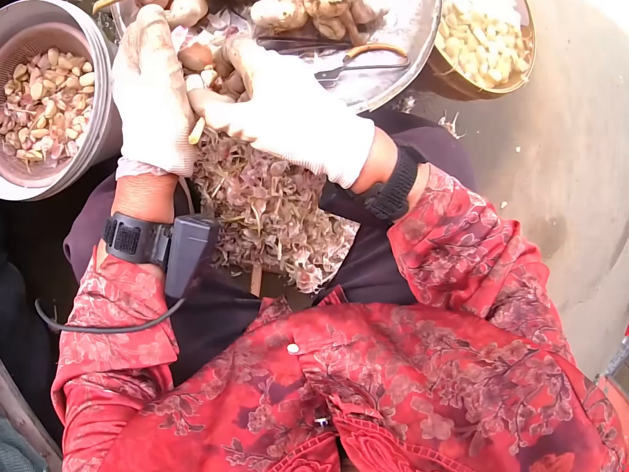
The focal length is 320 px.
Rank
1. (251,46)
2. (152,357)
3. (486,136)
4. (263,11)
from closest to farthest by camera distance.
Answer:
(251,46) < (152,357) < (263,11) < (486,136)

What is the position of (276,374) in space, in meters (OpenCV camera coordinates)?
(-0.028, 0.117, 0.253)

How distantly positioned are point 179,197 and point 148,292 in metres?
0.42

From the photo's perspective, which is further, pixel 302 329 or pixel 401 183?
pixel 302 329

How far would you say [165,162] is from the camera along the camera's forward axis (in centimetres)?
21.1

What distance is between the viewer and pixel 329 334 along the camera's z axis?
11.33 inches

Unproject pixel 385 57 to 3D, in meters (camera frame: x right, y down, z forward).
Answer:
(0.097, -0.208, 0.337)

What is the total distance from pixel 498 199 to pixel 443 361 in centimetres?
94.1

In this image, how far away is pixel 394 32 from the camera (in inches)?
13.09

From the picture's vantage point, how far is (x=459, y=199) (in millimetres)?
239

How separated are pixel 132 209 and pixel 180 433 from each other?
18.0 cm

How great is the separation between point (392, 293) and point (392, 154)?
0.22 m

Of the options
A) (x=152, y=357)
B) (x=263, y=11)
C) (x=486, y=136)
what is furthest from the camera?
(x=486, y=136)

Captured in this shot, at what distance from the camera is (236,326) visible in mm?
393

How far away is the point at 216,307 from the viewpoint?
1.253 ft

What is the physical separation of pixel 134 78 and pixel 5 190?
13.71 inches

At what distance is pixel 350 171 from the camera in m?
0.22

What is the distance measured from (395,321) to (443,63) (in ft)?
1.14

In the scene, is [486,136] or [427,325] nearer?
[427,325]

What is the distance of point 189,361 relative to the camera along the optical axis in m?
0.36

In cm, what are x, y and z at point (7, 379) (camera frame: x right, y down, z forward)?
(-39.3, 21.1, 24.6)

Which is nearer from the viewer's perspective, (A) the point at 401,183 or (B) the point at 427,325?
(A) the point at 401,183

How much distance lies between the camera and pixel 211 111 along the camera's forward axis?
0.21 meters
